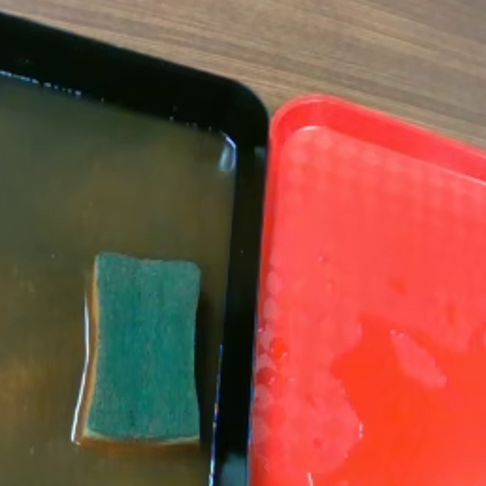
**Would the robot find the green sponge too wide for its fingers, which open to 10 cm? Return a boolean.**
False

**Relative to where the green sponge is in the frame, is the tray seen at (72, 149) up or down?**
up

